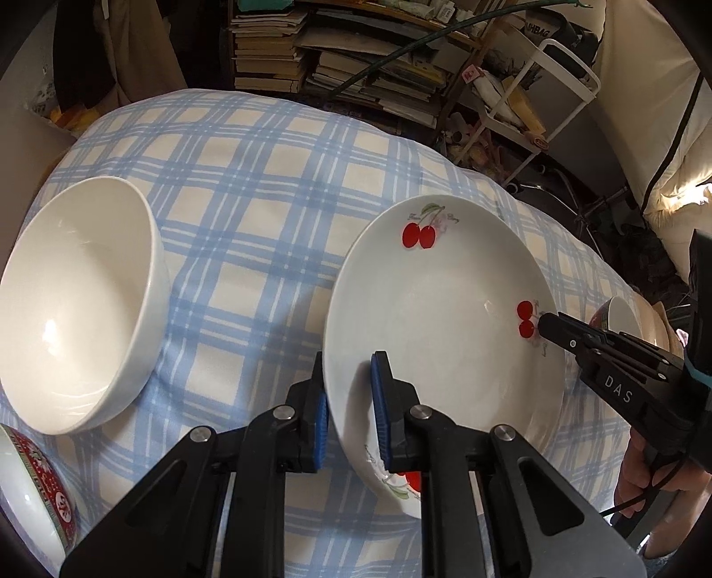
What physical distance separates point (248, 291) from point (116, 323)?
0.092m

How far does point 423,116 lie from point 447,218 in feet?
2.474

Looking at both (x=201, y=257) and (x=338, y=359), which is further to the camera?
(x=201, y=257)

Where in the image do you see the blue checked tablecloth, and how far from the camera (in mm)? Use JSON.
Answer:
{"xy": [249, 200], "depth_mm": 167}

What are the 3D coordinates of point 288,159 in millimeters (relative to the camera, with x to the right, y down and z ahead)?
(-47, -95, 181)

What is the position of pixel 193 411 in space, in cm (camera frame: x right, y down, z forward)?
(-8.5, 6.6, 11.9)

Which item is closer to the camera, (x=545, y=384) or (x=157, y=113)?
(x=545, y=384)

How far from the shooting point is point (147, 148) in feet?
0.532

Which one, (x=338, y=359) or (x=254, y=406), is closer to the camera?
(x=338, y=359)

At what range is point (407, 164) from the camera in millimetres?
204

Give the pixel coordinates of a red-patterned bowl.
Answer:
(31, 484)

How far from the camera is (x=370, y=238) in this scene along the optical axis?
125 mm

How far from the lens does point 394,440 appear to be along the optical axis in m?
0.069

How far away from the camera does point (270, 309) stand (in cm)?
14.8

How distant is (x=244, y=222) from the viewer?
0.162m

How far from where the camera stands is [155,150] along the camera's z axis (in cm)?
16.4

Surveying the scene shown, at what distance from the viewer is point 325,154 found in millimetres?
189

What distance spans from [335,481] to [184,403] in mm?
92

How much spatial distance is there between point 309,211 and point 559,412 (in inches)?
8.74

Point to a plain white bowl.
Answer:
[75,303]

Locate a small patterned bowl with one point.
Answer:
(620, 313)
